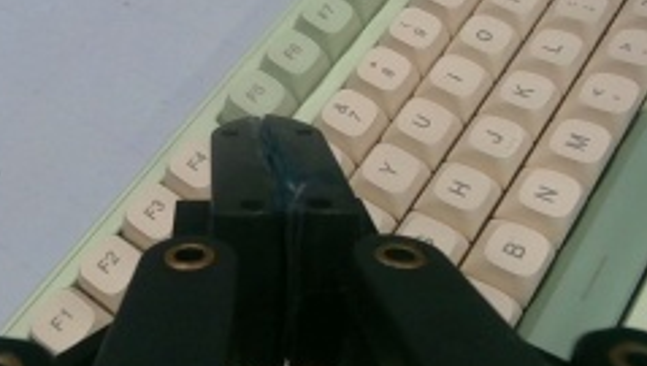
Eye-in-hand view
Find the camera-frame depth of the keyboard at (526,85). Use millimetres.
180 mm
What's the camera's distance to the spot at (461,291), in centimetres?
7 cm
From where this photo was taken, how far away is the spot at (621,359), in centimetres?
7 cm
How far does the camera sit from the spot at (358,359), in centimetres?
8 cm
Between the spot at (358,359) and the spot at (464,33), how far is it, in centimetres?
13 cm
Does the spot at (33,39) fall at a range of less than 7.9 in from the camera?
No
